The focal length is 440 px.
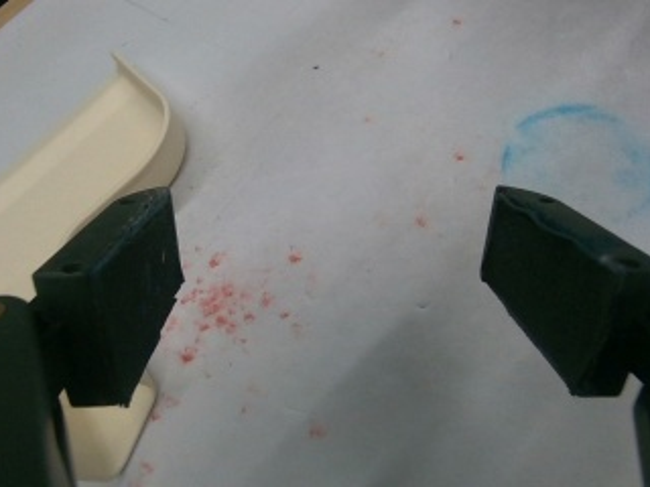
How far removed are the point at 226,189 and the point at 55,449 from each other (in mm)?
141

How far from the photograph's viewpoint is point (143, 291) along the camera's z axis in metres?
0.089

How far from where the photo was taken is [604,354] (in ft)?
0.251

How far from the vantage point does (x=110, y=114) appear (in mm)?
228

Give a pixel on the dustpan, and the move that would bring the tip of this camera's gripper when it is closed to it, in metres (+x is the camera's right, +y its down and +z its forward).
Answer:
(1, 224), offset (-0.163, -0.005, 0.106)

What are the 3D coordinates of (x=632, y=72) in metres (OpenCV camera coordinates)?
(0.106, -0.059, 0.155)

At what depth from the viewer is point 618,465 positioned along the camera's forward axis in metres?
0.107

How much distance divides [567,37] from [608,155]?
2.23 inches

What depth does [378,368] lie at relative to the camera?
133mm

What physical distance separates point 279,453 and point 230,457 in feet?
0.052

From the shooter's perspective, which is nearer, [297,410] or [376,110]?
[297,410]

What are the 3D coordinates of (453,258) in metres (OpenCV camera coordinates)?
(0.041, 0.005, 0.142)

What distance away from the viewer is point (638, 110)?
14.8cm

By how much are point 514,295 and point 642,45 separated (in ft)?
0.406

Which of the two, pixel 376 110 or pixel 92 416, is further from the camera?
pixel 376 110

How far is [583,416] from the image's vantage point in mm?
113

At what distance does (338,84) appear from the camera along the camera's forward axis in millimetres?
194

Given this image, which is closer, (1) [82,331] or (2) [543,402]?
(1) [82,331]
